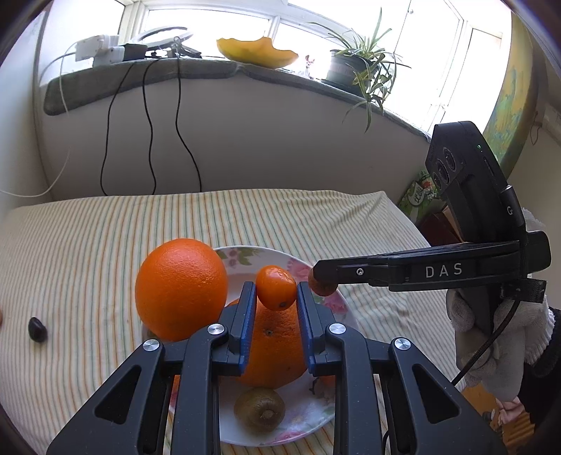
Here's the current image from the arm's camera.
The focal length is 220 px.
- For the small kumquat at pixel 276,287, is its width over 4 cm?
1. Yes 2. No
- 2
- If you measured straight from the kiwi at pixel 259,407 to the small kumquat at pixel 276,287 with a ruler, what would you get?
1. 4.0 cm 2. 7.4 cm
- 2
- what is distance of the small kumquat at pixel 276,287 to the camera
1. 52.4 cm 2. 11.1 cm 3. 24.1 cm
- 2
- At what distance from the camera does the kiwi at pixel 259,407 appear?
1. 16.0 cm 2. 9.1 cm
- 2
